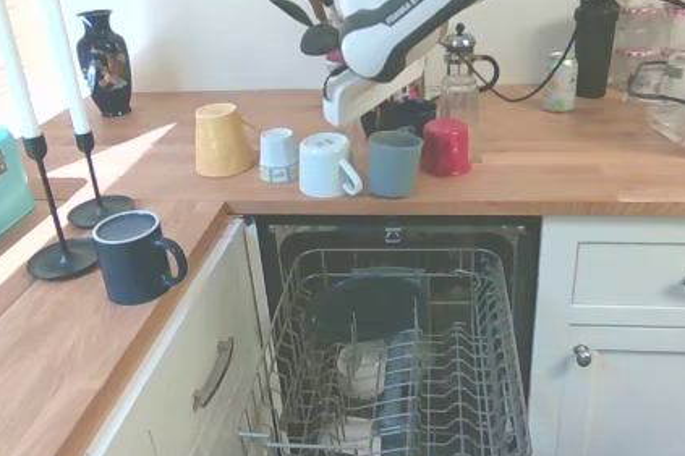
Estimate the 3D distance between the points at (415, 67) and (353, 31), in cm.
27.3
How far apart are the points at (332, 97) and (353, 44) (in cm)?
16.2
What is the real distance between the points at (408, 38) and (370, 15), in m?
0.061
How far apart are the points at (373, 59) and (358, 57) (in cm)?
2.1
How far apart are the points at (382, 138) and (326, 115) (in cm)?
14.9
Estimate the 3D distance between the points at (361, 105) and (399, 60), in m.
0.216
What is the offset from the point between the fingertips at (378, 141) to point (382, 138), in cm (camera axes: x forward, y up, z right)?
-0.8, 0.5, 0.8
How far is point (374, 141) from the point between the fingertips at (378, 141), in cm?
2.2
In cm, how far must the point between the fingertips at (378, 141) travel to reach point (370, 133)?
3.4
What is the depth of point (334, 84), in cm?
95.5
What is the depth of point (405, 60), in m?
0.811
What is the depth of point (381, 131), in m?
1.092
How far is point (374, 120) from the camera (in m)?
1.054
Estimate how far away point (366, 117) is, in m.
1.046
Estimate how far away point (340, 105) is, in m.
0.966
